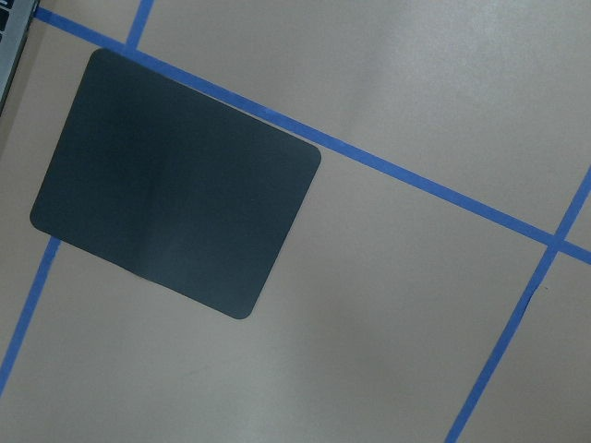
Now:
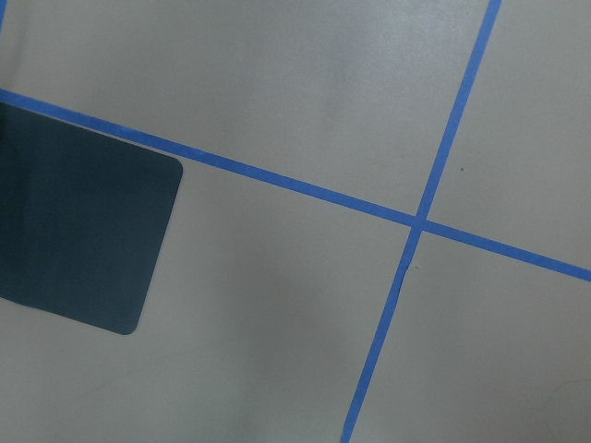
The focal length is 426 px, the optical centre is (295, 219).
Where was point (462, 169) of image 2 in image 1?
out of view
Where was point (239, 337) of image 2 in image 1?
[352, 336]
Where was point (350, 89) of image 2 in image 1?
[505, 95]
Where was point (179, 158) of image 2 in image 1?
[319, 146]
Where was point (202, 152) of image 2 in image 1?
[343, 143]
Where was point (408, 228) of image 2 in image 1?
[544, 246]
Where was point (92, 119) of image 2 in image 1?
[237, 97]
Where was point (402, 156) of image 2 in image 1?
[549, 171]
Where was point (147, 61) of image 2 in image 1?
[300, 43]
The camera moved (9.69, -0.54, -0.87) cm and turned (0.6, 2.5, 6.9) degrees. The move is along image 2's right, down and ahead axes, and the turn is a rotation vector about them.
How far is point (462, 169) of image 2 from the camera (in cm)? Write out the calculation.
In image 1: out of view, so can't triangulate
Depth by eye ≈ 37.7 cm
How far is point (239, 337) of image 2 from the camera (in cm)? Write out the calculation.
In image 1: (352, 336)
Lens distortion: small
Without the rotation = (352, 336) rotated by (-0.6, -2.5, -6.9) degrees = (347, 334)
Disparity in x = 347 - 239 = 108 px
Pixels from centre = 347 - 295 = 52 px
Depth = (focal length × move right - pixels from centre × move ahead) / disparity = (426 × 9.69 - 52 × (-0.87)) / 108 = (4127.94 - (-45.24)) / 108 = 4173.18 / 108 = 38.6 cm
